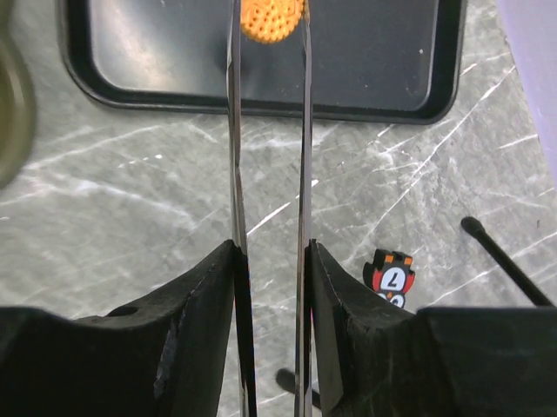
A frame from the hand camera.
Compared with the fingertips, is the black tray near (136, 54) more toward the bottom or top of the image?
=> The black tray near (136, 54) is nearer the top of the image than the fingertips.
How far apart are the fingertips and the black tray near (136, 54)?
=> The gap is 20.8 cm.
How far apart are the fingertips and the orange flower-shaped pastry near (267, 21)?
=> The gap is 14.1 cm.
